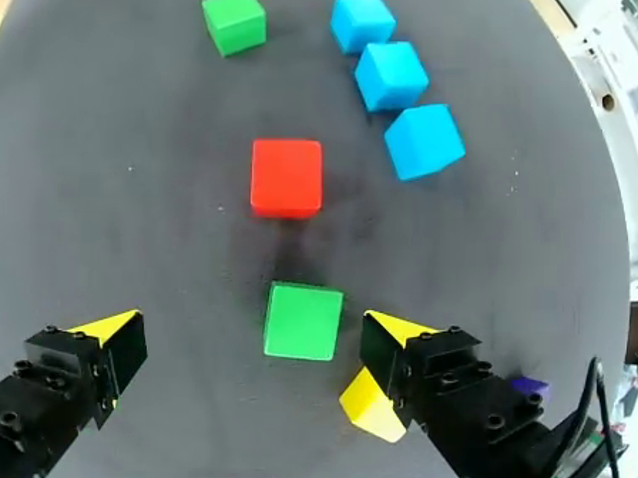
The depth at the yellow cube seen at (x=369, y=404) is 0.117 m.
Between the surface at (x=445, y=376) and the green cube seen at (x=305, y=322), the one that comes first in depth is the surface at (x=445, y=376).
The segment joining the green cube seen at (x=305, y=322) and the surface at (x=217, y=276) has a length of 0.054 m.
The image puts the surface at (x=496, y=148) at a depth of 0.172 m.
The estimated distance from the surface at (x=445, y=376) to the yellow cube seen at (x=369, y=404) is 0.064 m.
